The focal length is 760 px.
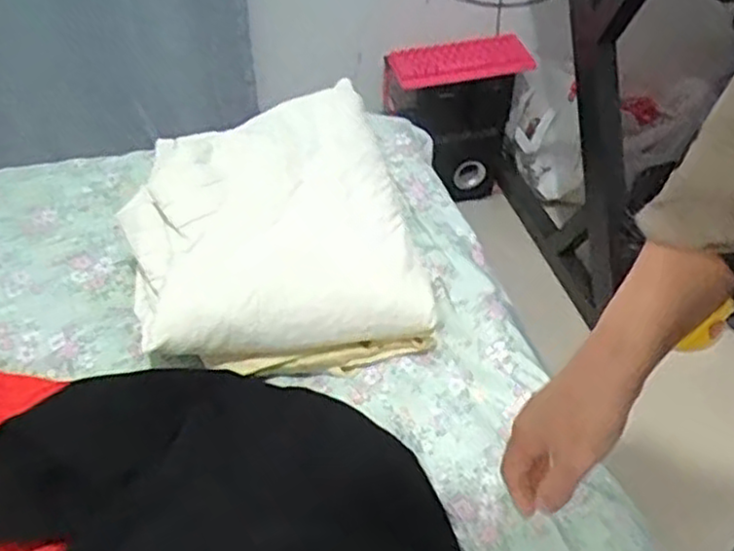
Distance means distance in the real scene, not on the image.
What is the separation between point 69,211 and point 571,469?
63.4cm

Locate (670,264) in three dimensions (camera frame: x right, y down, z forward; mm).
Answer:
(169, -6, 422)

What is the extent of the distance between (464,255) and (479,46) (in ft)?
2.932

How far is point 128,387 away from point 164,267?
11.4 cm

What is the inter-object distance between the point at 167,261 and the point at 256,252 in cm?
8.7

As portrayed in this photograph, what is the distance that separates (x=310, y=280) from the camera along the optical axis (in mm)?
699

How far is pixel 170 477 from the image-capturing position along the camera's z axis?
620mm

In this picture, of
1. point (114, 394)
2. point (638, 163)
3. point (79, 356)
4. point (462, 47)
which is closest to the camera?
point (114, 394)

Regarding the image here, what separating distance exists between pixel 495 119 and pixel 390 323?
104.9 centimetres

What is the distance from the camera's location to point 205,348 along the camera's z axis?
0.701 meters

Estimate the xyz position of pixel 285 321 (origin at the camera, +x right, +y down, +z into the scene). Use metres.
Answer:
(-0.074, 0.042, 0.695)

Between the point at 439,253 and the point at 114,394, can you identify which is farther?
the point at 439,253

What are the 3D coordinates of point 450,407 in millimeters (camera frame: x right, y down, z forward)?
(79, 124, 716)

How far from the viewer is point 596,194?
1365 millimetres

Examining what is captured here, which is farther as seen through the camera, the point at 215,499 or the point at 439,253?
the point at 439,253

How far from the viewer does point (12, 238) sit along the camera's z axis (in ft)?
2.723

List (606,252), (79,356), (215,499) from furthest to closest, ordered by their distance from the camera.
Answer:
(606,252) → (79,356) → (215,499)

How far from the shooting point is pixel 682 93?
5.561 ft

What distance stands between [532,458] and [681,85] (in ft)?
4.734

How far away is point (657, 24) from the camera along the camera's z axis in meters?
1.631

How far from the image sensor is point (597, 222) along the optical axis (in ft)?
4.560

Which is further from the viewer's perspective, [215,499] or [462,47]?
[462,47]

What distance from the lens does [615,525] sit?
63.2 centimetres
